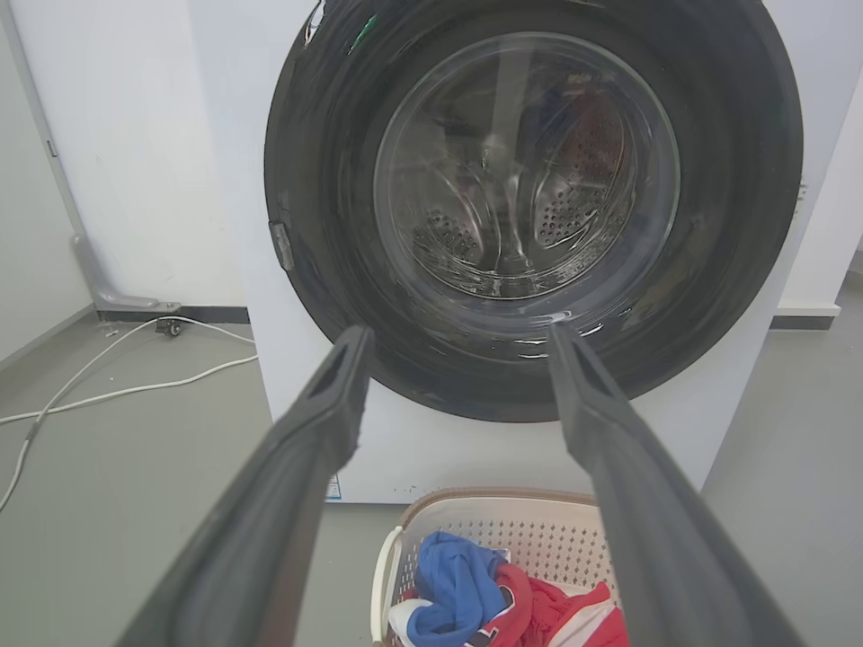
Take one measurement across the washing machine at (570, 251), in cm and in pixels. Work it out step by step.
Physical size ≈ 59.4 cm
Edge pixels: (238, 251), (795, 251)
Size in the image = 795 − 238 = 557 px
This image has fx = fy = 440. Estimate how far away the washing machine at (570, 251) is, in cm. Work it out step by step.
Depth = focal length × physical size / size in the image = 440 × 59.4 / 557 = 46.9 cm
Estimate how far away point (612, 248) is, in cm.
51.7
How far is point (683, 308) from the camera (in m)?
0.46
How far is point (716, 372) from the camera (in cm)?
54.3
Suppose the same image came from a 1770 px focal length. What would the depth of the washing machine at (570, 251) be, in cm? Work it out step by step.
Depth = focal length × physical size / size in the image = 1770 × 59.4 / 557 = 188.8 cm
